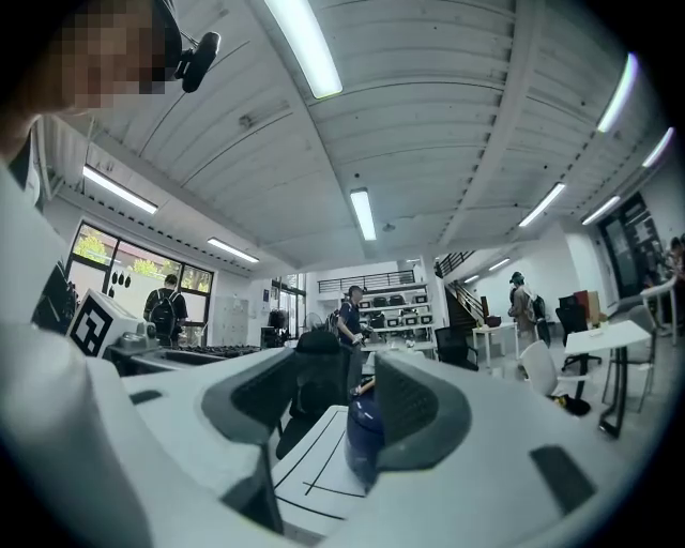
what depth is the spot at pixel (336, 126) at
1.20 m.
Please tell me the depth of the spot at pixel (226, 299) as seen from the camera.
3.68 m.
Give the range difference of the spot at pixel (399, 308) relative to the spot at pixel (448, 351).
1.17 m.
What depth does the camera see the spot at pixel (314, 400) at?
1.08 m.
Please tell me the depth of the spot at pixel (424, 229) as seen from the camera.
2.96 m.
Find the depth of the spot at pixel (219, 189).
1.75 m.
Please give distance of the spot at pixel (448, 351) from the spot at pixel (336, 126).
3.10 m.
